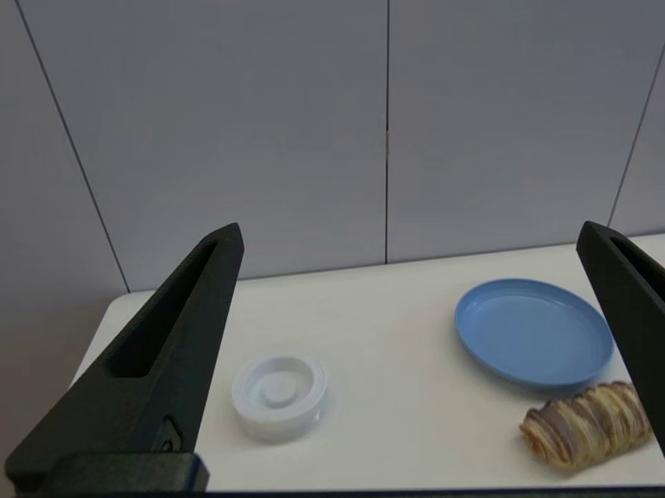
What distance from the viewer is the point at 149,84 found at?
557 millimetres

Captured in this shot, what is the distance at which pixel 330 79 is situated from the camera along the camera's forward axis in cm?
57.2

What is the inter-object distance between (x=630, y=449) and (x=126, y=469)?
1.725 ft

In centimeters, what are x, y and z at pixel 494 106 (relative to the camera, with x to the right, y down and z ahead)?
(22.9, -20.1, 60.8)

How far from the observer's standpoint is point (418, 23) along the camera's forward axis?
0.545m

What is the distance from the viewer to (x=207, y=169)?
0.620 meters

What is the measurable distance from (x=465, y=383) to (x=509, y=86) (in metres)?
0.404

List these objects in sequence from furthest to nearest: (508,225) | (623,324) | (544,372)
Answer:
1. (508,225)
2. (544,372)
3. (623,324)

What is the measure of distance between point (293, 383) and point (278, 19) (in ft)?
1.387

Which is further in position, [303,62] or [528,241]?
[528,241]

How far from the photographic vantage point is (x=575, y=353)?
528 mm

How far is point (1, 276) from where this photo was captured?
67.7 centimetres

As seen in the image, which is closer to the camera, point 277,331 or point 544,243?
point 277,331

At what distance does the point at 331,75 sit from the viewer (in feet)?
1.866

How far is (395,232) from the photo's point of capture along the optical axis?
705 mm

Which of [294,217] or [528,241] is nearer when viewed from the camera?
[294,217]

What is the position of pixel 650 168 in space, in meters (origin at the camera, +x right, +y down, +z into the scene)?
(0.530, -0.135, 0.688)

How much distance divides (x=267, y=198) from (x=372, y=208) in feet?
0.506

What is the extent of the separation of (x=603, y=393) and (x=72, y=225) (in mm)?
692

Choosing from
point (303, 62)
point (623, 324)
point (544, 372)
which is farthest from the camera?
point (303, 62)

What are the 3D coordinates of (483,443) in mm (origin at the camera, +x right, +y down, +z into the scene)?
(158, 204, 448)

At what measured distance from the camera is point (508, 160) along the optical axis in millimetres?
655

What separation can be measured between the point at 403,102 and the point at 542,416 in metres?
0.419
